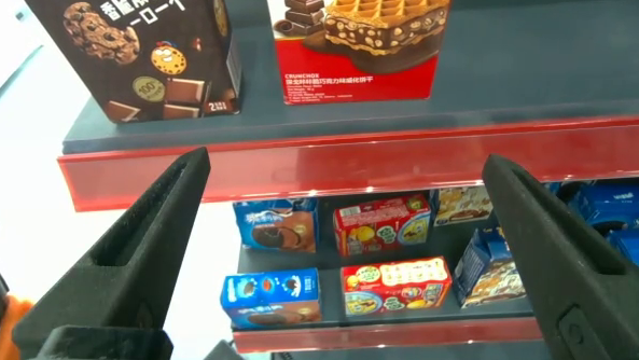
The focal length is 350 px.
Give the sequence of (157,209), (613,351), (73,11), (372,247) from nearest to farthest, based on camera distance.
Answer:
(613,351), (157,209), (73,11), (372,247)

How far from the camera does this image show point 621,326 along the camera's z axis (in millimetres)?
66

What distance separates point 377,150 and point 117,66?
14.2 centimetres

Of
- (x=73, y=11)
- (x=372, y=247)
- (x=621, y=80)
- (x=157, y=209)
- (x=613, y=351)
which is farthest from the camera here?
(x=372, y=247)

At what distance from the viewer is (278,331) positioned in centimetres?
47.2

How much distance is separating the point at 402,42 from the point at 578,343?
148 millimetres

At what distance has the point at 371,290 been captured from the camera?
0.437m

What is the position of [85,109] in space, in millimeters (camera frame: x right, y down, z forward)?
(-144, -43, 215)

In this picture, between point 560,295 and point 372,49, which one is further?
point 372,49

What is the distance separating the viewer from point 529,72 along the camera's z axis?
0.220 metres

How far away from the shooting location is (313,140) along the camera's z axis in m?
0.196

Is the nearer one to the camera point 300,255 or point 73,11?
point 73,11

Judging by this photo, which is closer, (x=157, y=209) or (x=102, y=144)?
(x=157, y=209)

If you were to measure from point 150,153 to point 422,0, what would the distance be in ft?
0.536

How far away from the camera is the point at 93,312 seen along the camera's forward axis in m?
0.066

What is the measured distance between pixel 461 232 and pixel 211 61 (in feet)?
1.612

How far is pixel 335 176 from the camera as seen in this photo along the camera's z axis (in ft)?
0.676

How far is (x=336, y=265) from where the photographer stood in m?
0.530

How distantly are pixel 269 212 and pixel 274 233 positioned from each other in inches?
1.47

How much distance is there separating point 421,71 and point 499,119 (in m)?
0.053

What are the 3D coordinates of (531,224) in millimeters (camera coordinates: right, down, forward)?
(59, 12, 97)

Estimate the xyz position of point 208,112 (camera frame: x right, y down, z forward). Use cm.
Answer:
(-6.5, -4.0, 20.8)

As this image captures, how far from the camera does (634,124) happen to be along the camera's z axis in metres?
0.196
